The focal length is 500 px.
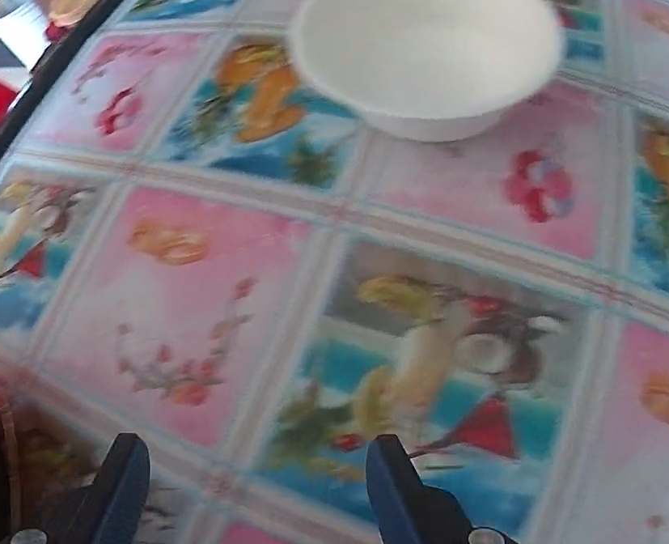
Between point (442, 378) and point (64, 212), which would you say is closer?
point (442, 378)

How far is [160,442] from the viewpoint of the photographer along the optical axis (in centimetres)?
22.2

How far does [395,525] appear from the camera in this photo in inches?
3.57

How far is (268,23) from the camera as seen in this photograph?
1.145 feet

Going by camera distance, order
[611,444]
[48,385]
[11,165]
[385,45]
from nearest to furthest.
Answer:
1. [611,444]
2. [48,385]
3. [385,45]
4. [11,165]

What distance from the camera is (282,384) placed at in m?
0.23

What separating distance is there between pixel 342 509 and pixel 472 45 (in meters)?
0.28

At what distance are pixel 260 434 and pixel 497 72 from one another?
24.7 cm

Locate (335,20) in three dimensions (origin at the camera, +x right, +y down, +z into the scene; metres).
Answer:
(0.005, -0.152, 0.276)

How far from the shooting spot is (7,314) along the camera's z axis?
27.1cm

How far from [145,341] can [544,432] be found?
0.20 meters

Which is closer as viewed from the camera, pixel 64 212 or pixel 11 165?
pixel 64 212

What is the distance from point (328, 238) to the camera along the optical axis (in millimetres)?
256

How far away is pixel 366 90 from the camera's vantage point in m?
0.29

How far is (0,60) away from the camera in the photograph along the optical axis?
1726 millimetres

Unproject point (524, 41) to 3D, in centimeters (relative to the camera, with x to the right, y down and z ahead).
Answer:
(11.3, -13.2, 25.1)

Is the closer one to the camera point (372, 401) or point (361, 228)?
point (372, 401)

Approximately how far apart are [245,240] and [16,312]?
15.9 centimetres

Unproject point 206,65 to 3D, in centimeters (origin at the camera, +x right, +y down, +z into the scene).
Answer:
(-8.9, -15.5, 33.8)

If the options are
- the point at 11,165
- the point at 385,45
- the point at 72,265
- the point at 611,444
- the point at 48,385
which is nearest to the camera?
the point at 611,444

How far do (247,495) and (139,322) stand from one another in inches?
4.35

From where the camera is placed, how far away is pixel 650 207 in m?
0.24

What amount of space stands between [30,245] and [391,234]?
0.777 feet
